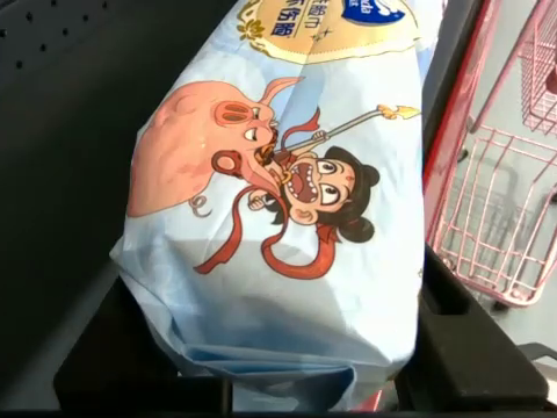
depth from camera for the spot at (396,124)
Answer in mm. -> The depth is 86 mm.
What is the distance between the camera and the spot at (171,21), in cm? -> Roughly 37.3 cm.
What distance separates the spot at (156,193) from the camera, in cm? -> It's 7.7 cm away.
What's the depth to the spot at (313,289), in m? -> 0.069 m.
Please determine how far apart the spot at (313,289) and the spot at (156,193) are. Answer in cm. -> I get 3.7 cm.
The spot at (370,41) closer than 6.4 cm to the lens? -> no
